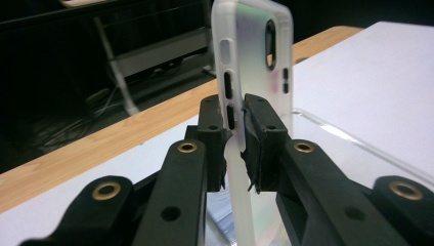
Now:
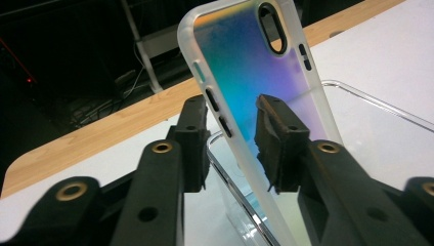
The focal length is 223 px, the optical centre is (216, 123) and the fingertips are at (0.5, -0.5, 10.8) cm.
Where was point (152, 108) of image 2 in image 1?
[125, 131]
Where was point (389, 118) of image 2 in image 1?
[341, 144]
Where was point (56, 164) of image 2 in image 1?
[19, 194]
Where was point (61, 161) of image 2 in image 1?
[25, 190]
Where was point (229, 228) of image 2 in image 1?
out of view
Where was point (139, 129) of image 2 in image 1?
[112, 154]
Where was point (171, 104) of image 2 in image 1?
[146, 127]
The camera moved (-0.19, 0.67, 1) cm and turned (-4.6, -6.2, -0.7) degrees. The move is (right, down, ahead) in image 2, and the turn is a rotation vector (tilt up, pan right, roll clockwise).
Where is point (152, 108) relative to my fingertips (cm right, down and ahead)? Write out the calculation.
Same point in image 1: (125, 131)
Lens distortion: small
With the camera's turn undone = (125, 131) rotated by (4.6, 6.2, 0.7) degrees = (152, 112)
Disparity in y = 112 - 108 = 4 px, too small to triangulate
Depth: about 32.2 cm
Right of the camera: about -9.4 cm
Down from the camera: about -2.2 cm
Offset = (right, down, depth) - fingertips = (-9.4, -2.2, 32.2) - (0.5, -0.5, 10.8) = (-9.9, -1.7, 21.4) cm
Would the fingertips close on that exact spot? no
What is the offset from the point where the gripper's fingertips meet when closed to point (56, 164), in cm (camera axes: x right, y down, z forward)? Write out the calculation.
Same point in image 1: (19, 194)
Lens distortion: small
With the camera's turn undone = (19, 194) rotated by (4.6, 6.2, 0.7) degrees = (61, 168)
Disparity in x = 61 - 56 = 5 px, too small to triangulate
Depth: about 26.3 cm
Right of the camera: about -19.1 cm
Down from the camera: about 4.9 cm
Offset = (right, down, depth) - fingertips = (-19.1, 4.9, 26.3) - (0.5, -0.5, 10.8) = (-19.6, 5.4, 15.5) cm
Would the fingertips close on that exact spot? no
